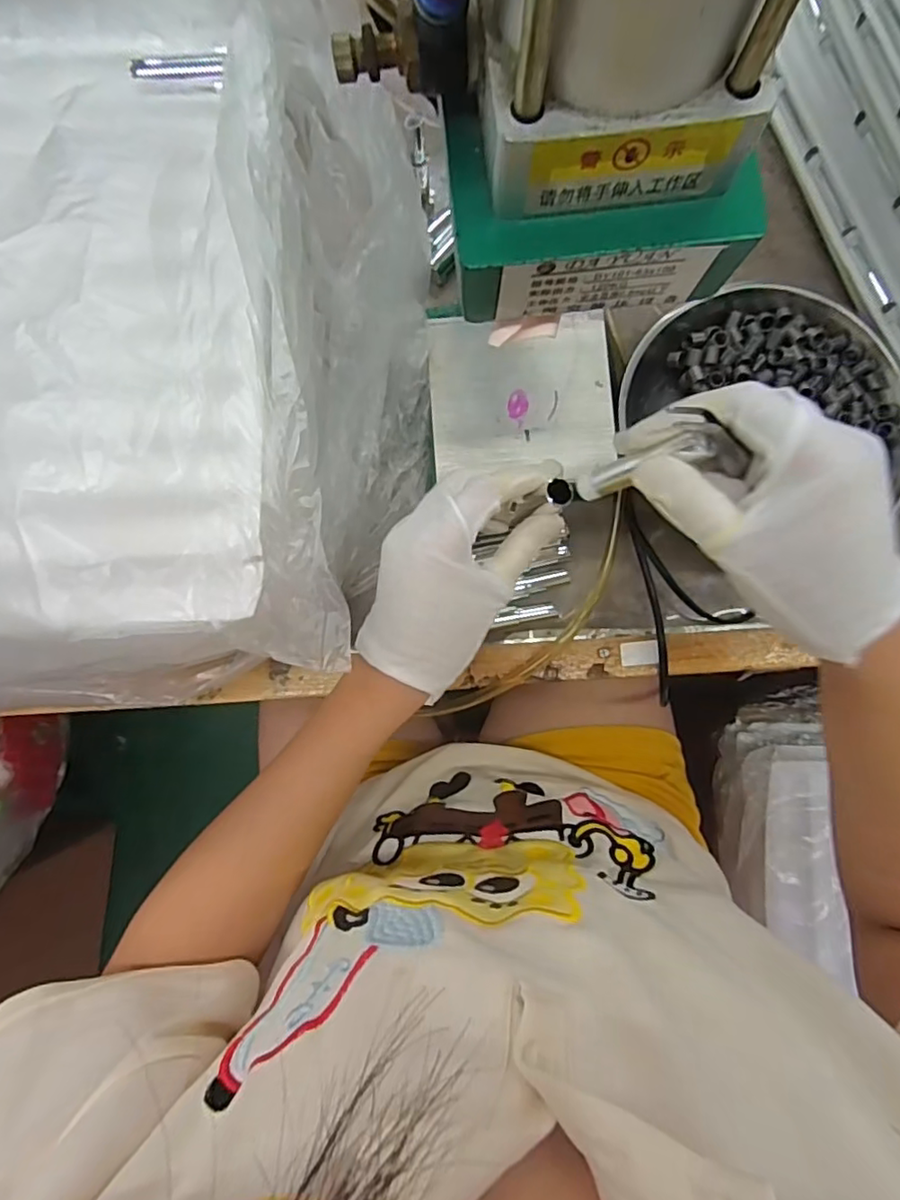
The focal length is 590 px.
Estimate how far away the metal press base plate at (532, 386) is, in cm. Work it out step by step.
Opposite edges: (429, 396), (611, 396)
Actual size ≈ 12.1 cm
Size in the image = 611 - 429 = 182 px
Depth = focal length · actual size / size in the image = 590 · 12.1 / 182 = 39.2 cm
